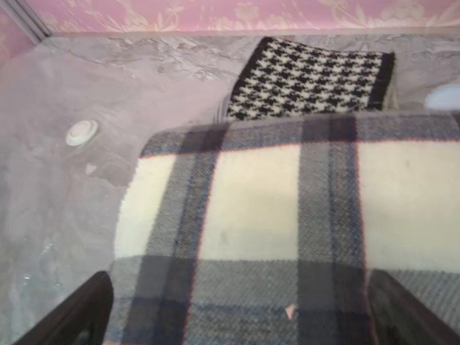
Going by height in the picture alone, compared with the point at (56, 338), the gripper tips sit higher.
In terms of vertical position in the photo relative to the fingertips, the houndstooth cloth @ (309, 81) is further up.
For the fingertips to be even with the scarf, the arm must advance 8.6 cm.
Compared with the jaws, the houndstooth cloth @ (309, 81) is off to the right.
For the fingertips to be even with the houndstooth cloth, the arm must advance 32.1 cm.
